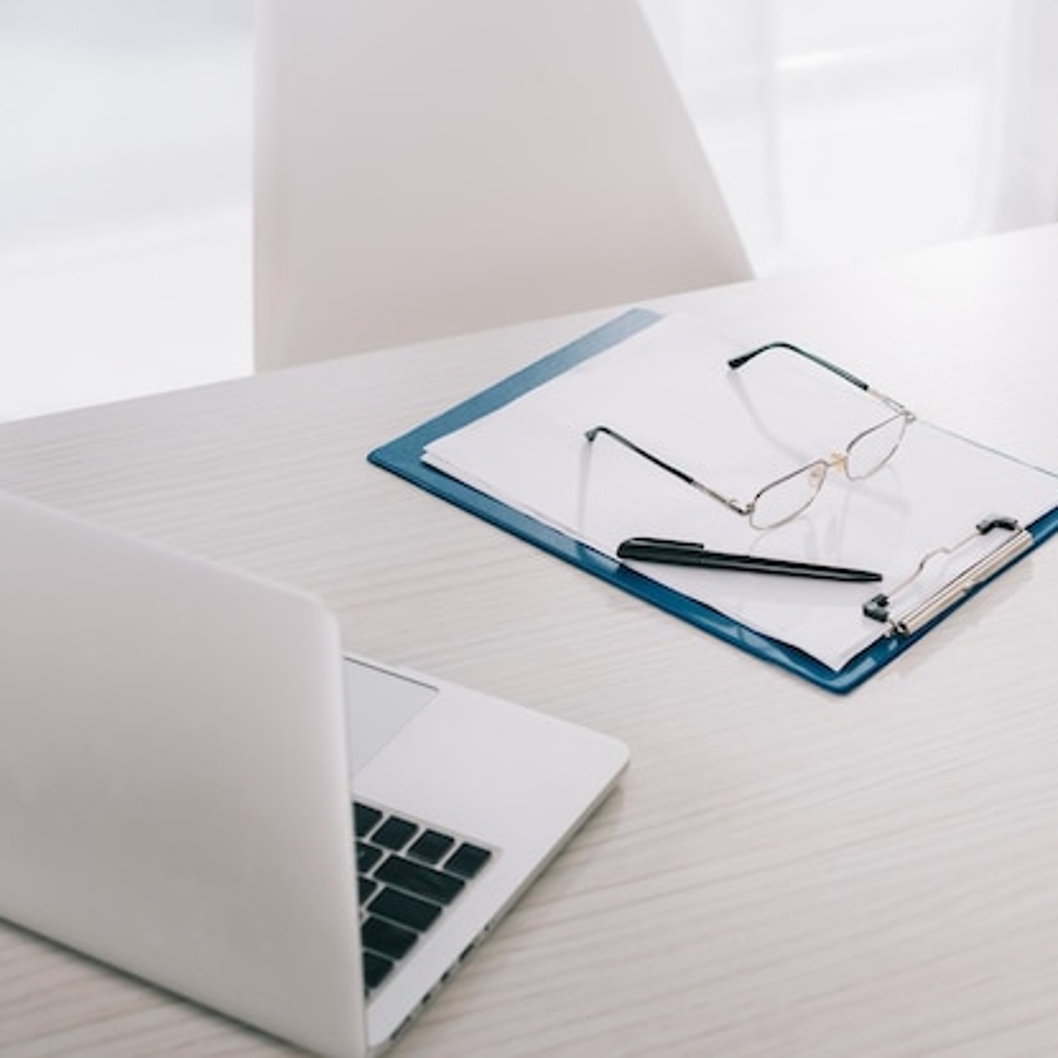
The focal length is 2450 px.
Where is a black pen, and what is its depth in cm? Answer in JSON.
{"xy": [732, 562], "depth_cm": 123.4}
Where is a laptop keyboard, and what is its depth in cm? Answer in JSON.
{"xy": [404, 883], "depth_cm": 107.0}
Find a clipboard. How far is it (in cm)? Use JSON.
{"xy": [643, 585], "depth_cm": 123.2}
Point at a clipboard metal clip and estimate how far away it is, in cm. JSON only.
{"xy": [954, 585], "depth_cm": 121.6}
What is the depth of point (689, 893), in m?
1.08
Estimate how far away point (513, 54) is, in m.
1.65
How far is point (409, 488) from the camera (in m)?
1.30
